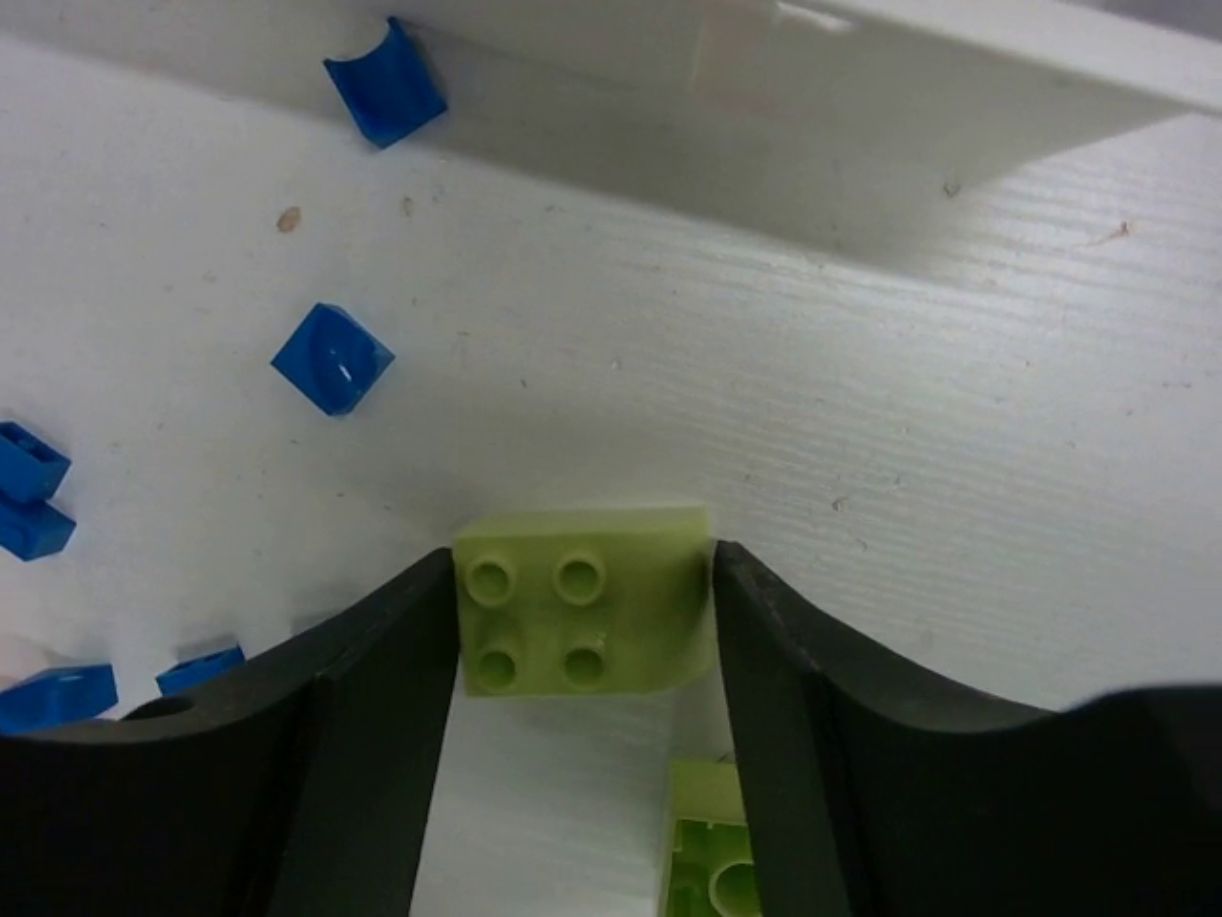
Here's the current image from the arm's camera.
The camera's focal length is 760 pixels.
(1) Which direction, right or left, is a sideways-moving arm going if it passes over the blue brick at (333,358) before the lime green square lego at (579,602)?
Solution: Right
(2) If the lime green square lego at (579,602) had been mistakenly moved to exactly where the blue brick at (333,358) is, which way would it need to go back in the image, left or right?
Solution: Right
